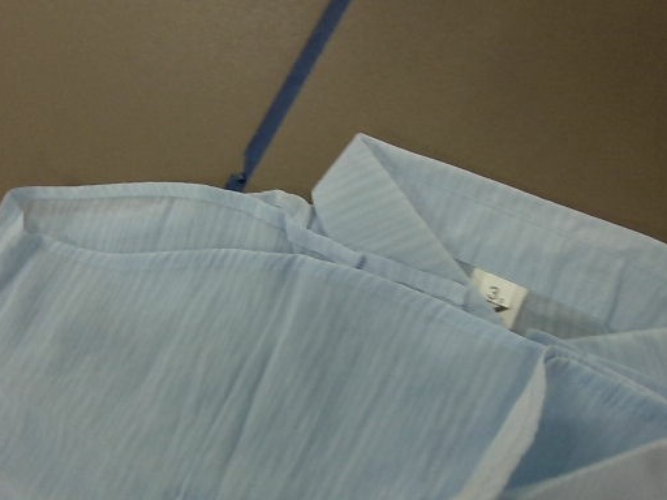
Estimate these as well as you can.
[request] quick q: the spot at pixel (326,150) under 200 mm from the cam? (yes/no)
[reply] no
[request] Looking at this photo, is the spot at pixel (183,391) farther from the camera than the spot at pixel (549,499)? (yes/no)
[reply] yes
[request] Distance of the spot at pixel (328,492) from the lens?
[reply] 280 mm
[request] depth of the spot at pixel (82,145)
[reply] 335 mm
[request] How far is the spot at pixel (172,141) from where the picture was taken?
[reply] 321 mm
